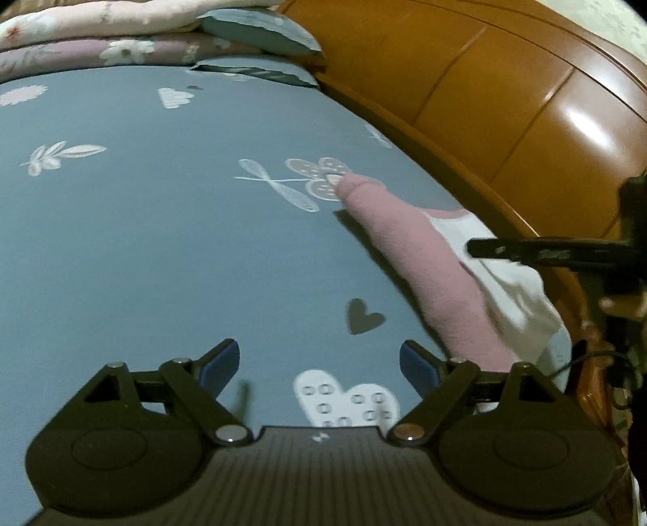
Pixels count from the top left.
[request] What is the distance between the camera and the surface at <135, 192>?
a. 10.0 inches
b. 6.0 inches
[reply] a. 10.0 inches
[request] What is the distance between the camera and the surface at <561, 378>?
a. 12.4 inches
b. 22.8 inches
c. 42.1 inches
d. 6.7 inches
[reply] a. 12.4 inches
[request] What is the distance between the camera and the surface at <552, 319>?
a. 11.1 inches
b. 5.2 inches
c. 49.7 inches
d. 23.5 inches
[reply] a. 11.1 inches
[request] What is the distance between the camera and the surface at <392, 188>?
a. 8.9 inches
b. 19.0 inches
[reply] b. 19.0 inches
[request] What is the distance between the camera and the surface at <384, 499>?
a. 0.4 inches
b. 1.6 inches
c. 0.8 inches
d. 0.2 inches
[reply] b. 1.6 inches
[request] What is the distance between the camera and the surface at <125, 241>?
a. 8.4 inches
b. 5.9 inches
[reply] a. 8.4 inches
